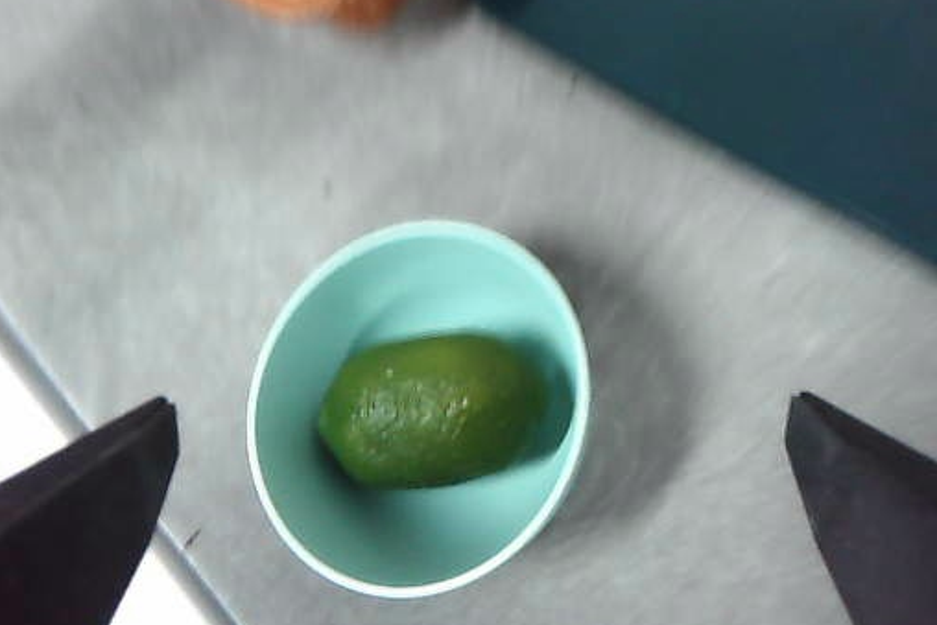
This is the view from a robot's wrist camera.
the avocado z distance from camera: 26.8 centimeters
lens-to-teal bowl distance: 29.4 centimeters
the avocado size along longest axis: 8.3 centimeters
